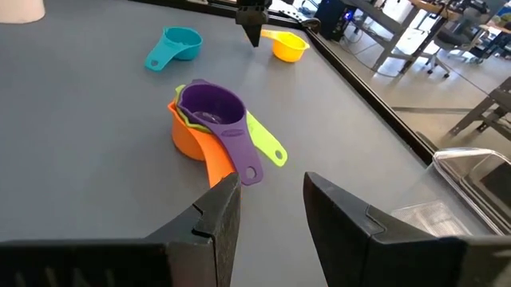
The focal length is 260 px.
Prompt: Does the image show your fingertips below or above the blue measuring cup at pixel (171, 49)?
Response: below

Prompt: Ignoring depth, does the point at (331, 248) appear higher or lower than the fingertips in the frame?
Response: lower

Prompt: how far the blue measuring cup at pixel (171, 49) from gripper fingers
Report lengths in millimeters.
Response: ~362 mm

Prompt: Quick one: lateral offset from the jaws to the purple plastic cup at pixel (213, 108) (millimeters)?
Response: 61 mm to the left

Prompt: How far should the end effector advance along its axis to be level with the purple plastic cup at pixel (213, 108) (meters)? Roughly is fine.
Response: ~0.22 m

